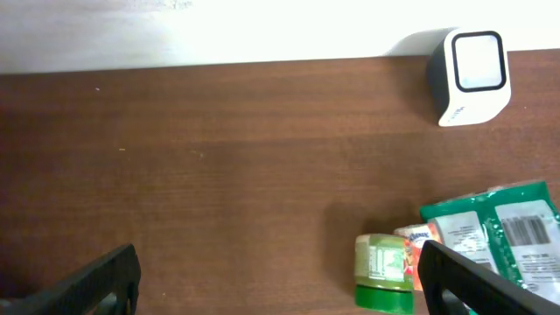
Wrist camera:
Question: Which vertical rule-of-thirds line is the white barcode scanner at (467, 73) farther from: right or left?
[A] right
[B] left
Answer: B

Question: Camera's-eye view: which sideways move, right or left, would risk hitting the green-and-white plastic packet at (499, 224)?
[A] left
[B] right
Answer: B

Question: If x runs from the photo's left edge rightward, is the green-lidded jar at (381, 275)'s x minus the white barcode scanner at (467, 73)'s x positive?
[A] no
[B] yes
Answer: A

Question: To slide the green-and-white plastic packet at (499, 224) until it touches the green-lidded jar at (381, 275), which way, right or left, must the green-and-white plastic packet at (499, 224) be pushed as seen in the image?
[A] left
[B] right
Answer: A

